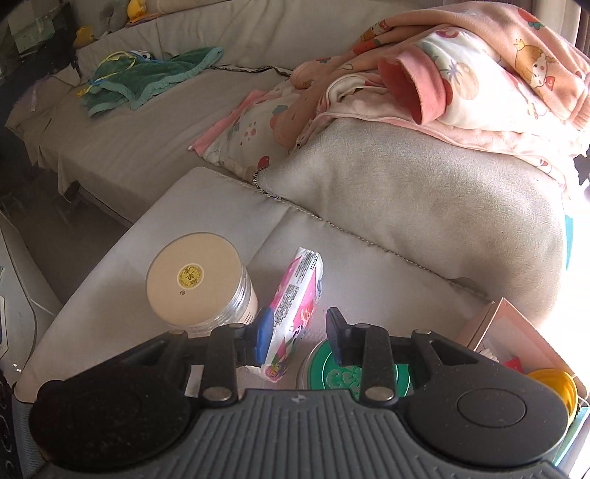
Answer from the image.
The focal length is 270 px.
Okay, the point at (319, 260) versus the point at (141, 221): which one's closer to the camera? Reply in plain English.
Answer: Of the point at (319, 260) and the point at (141, 221), the shallower in depth is the point at (319, 260).
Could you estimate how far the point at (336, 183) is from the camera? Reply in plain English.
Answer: The range from the camera to the point at (336, 183) is 25.3 cm.
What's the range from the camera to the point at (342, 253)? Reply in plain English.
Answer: The point at (342, 253) sits 29.2 cm from the camera.
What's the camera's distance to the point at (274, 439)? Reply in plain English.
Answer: From the viewpoint of this photo, the point at (274, 439) is 4.3 cm away.
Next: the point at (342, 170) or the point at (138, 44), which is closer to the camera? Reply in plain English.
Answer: Looking at the point at (342, 170) and the point at (138, 44), the camera sits closer to the point at (342, 170).
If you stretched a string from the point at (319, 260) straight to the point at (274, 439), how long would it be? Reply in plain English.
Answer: Straight-line distance, the point at (319, 260) to the point at (274, 439): 19.6 cm.
